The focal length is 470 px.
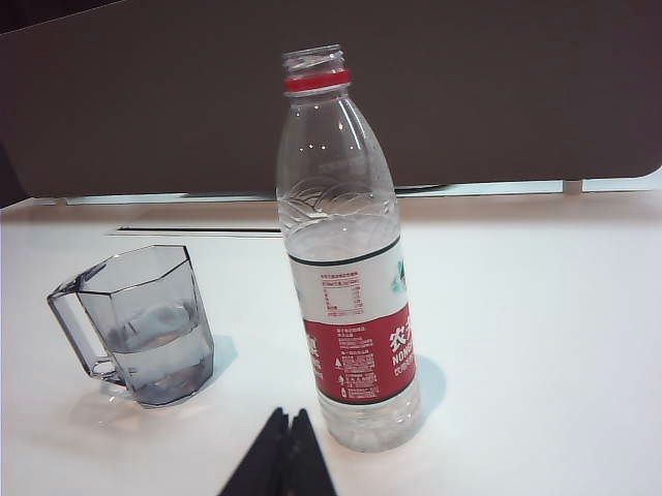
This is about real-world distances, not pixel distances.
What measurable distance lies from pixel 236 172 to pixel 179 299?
454 mm

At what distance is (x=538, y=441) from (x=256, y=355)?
0.222 meters

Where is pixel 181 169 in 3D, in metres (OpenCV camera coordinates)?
(-0.265, -0.131, 0.804)

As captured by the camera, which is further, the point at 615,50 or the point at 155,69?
the point at 155,69

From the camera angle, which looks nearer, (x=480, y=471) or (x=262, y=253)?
(x=480, y=471)

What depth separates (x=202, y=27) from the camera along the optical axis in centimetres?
65.9

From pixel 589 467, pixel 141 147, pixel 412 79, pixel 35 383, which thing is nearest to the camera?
pixel 589 467

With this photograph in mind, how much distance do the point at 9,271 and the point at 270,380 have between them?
1.834ft

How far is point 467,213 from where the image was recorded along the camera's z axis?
612mm

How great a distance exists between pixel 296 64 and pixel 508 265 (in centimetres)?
32.9

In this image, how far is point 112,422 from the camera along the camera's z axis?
1.141ft

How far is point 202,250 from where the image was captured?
2.127 ft

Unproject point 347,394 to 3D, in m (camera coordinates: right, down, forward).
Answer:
(0.006, 0.084, 0.268)

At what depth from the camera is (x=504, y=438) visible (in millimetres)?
276

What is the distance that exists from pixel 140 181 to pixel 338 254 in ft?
2.364

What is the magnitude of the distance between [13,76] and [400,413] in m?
0.913

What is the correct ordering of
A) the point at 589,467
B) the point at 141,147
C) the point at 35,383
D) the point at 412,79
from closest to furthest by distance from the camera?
the point at 589,467 < the point at 35,383 < the point at 412,79 < the point at 141,147

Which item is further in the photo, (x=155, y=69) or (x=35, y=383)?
(x=155, y=69)

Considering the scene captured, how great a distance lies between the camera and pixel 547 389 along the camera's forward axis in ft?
1.004

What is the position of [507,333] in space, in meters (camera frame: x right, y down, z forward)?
(0.132, 0.067, 0.366)

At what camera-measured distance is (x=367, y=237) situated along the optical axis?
0.771ft

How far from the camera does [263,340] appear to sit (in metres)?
0.414

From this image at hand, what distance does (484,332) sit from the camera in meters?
0.372
